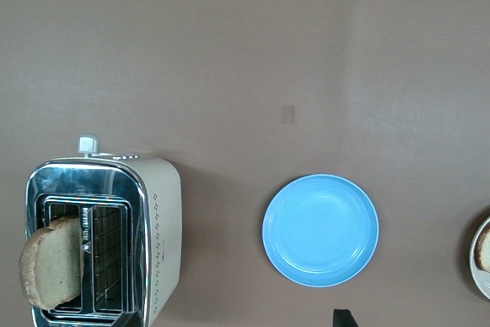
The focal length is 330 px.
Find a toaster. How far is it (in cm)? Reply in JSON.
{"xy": [124, 198], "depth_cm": 39.0}
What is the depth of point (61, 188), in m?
0.389
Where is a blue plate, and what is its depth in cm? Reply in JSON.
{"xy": [320, 220], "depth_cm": 57.1}
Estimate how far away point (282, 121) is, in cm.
55.3
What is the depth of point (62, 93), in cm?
54.9
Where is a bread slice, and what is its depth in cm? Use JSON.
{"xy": [51, 258], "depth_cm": 37.9}
